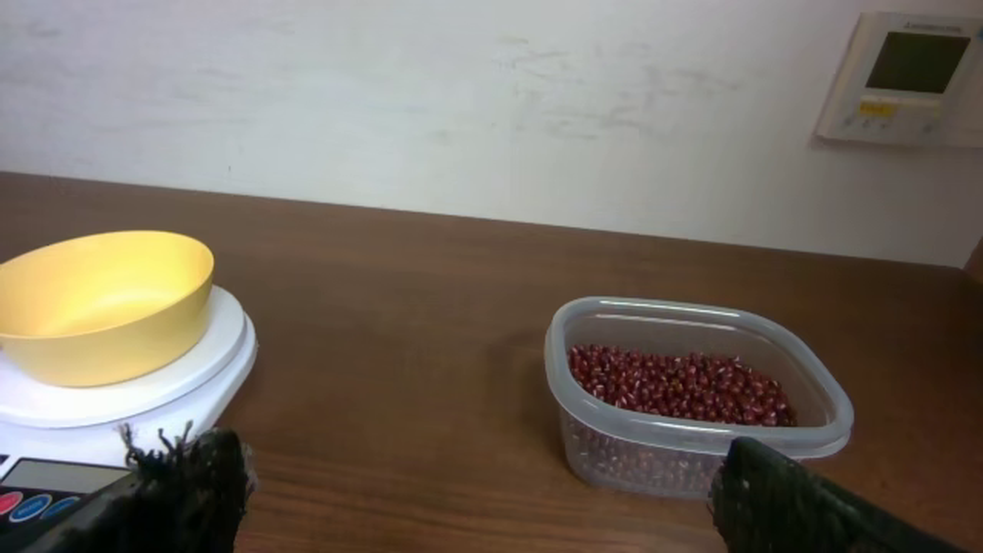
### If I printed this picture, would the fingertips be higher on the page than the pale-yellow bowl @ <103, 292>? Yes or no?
No

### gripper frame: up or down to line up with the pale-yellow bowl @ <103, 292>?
Down

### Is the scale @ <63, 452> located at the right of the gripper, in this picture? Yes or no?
No

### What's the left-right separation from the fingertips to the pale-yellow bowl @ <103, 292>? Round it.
Left 0.26 m

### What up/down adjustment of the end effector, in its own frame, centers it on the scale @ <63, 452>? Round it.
Down 0.12 m

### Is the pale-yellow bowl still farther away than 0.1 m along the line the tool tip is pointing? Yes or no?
Yes

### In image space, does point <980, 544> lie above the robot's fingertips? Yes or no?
No

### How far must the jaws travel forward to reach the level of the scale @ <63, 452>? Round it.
0.12 m

